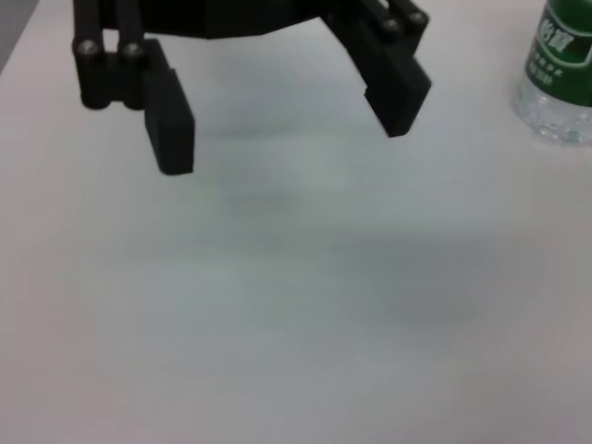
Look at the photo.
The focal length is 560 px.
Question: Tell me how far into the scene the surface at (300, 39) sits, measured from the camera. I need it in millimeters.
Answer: The surface at (300, 39) sits about 394 millimeters away.

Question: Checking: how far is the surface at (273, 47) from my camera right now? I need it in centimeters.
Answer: It's roughly 38.6 centimeters from the lens.

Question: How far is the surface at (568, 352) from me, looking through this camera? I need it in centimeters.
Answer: The camera is 23.1 centimeters from the surface at (568, 352).

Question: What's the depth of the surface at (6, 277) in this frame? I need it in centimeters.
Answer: Its depth is about 25.6 centimeters.

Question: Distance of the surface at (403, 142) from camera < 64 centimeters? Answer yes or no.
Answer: yes

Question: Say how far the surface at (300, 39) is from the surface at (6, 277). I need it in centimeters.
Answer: Straight line: 24.5 centimeters.

